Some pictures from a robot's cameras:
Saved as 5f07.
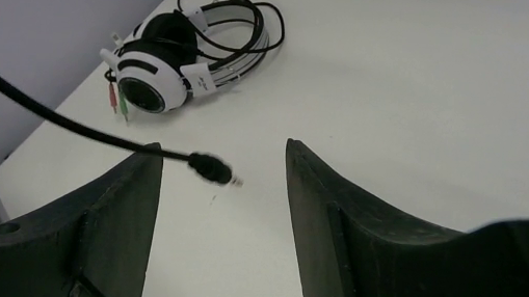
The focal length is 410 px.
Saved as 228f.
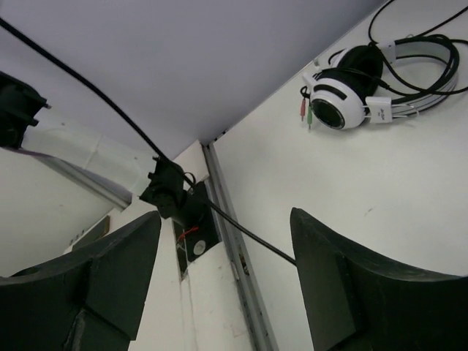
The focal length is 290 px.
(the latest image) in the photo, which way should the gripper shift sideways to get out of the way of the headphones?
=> Left.
